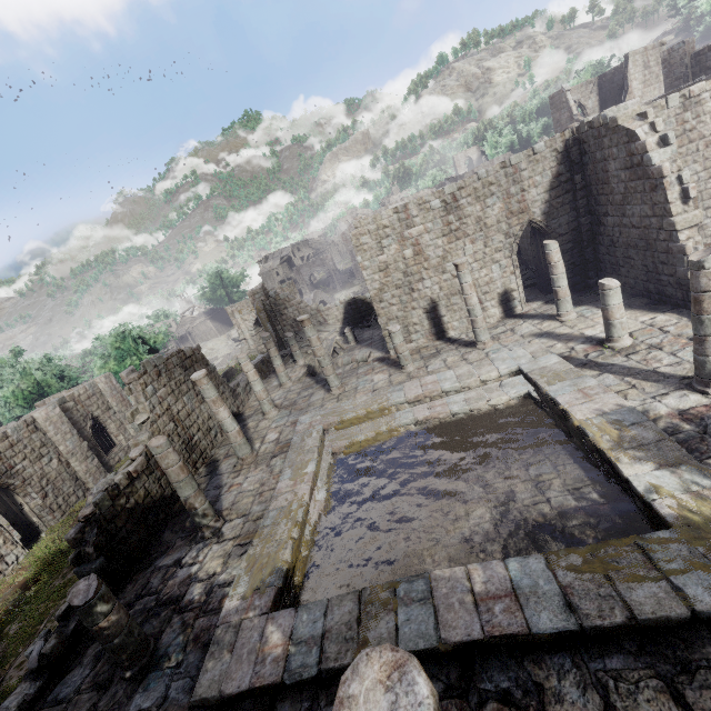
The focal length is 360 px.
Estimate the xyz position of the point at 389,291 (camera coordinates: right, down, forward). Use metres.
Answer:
(1.66, -3.13, 17.42)

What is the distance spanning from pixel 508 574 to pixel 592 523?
7.43 feet

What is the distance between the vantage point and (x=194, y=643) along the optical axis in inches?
298

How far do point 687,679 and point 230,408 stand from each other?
17.9 metres

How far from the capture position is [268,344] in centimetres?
1981

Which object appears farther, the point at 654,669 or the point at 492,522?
the point at 492,522

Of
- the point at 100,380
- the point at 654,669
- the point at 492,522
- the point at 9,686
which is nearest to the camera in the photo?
the point at 654,669

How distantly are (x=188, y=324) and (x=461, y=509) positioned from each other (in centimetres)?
8078

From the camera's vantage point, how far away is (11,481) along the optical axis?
18.7m

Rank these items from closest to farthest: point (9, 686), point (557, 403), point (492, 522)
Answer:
point (492, 522) → point (557, 403) → point (9, 686)

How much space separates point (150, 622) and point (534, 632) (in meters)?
8.61

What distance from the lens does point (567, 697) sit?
462 centimetres

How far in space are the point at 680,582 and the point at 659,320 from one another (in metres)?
10.2

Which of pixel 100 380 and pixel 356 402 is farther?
pixel 100 380

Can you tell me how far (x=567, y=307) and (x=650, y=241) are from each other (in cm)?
335

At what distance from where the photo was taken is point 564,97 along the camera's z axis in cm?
3170

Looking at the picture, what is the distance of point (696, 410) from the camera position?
8.04 m

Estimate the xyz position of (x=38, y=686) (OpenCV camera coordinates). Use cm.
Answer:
(-703, 733, 788)

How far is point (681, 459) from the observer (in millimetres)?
6754

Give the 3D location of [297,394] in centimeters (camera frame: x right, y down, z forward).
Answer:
(-308, 208, 1878)

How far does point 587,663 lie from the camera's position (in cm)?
484

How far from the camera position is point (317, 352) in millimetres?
15914

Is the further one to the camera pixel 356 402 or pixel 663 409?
pixel 356 402
